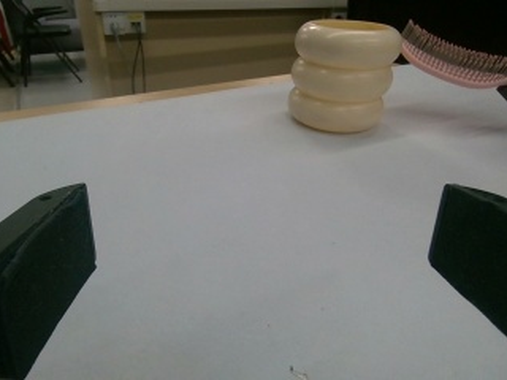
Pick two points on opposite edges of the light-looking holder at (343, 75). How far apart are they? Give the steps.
Actual span ≈ 10.1 cm
Edges: (291, 70), (392, 81)
Apparent span = √((392 − 291)² + (81 − 70)²) = 102 px
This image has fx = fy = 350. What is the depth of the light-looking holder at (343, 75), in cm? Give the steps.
Distance from the camera = focal length × actual span ÷ apparent span = 350 × 10.1 ÷ 102 = 34.7 cm
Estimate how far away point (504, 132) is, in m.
0.38
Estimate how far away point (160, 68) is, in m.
1.58
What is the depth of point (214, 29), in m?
1.61
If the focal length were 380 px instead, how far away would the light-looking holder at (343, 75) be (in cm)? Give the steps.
Distance from the camera = focal length × actual span ÷ apparent span = 380 × 10.1 ÷ 102 = 37.6 cm
